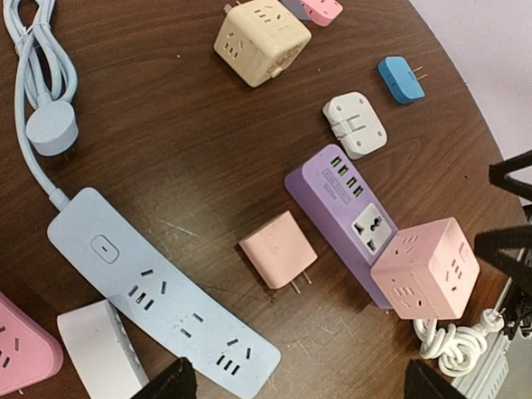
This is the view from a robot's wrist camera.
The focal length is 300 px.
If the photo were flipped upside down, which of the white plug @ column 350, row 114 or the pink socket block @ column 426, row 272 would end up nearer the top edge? the pink socket block
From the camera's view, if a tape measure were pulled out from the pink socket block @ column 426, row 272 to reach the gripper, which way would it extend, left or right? left
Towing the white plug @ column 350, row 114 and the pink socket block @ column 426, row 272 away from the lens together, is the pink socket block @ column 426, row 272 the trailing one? yes
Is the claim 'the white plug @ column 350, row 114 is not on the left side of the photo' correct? yes
